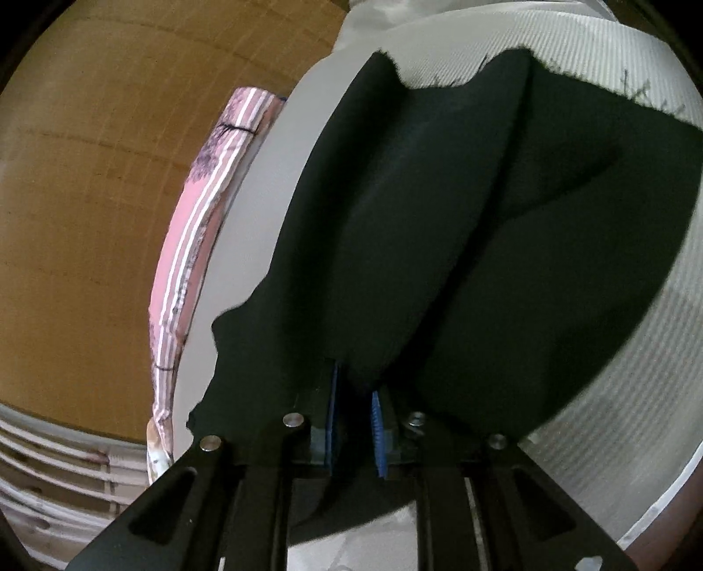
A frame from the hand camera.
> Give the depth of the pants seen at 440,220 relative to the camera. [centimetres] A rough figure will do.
12 cm
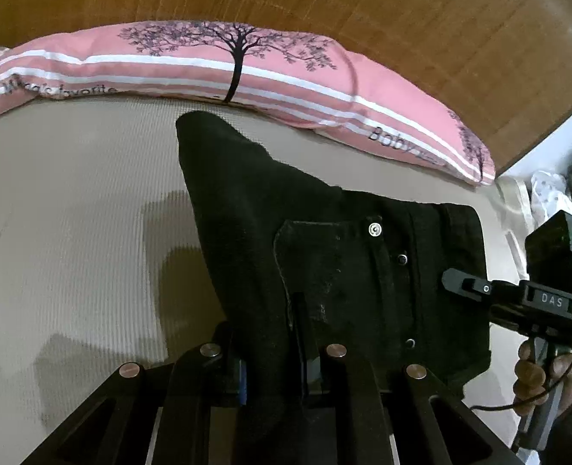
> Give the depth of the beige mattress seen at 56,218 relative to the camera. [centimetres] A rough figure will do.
14 cm
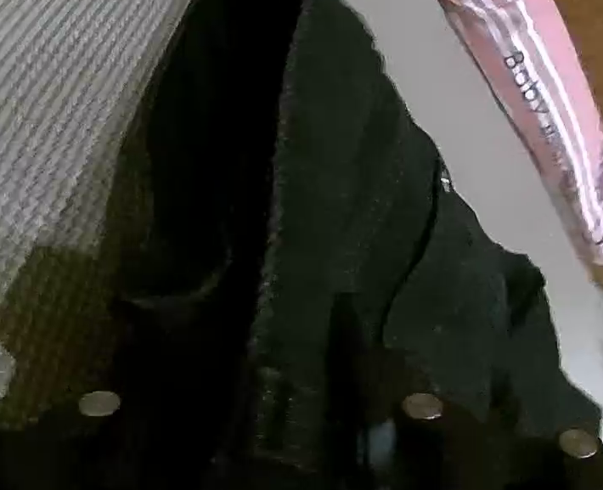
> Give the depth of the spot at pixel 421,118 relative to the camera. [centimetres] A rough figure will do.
30 cm
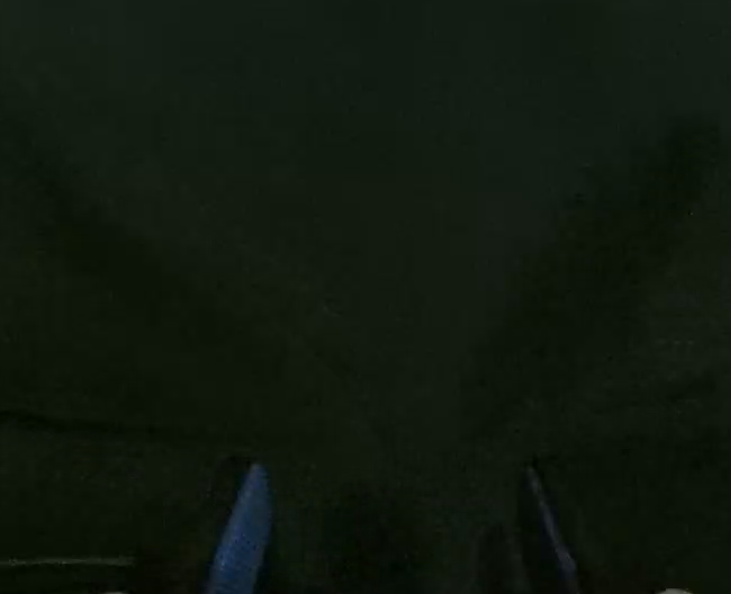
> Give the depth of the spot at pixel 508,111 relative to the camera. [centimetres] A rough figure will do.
22 cm
